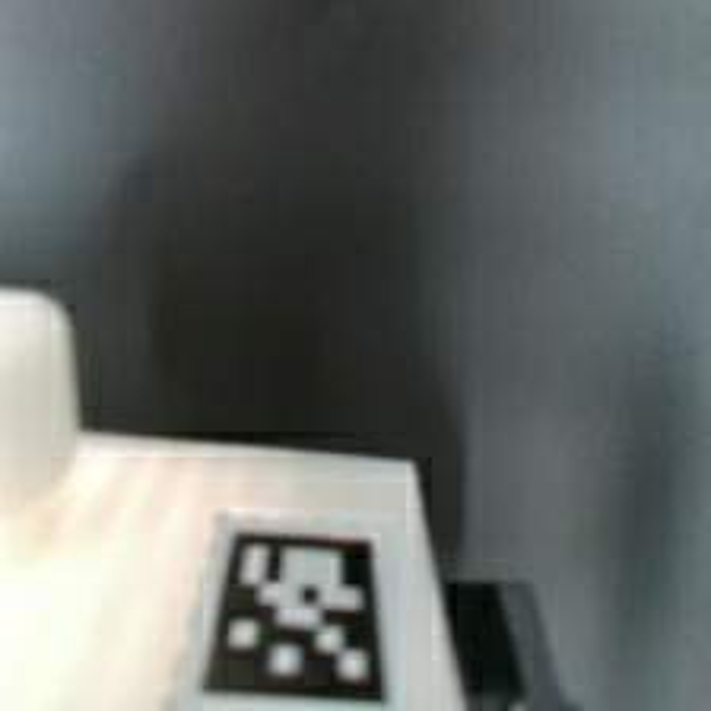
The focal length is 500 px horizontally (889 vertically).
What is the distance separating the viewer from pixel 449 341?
118 mm

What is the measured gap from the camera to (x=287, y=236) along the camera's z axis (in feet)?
0.371

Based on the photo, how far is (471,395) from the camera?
0.120 m

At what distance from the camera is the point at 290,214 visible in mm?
112

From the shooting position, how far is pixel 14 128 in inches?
4.28
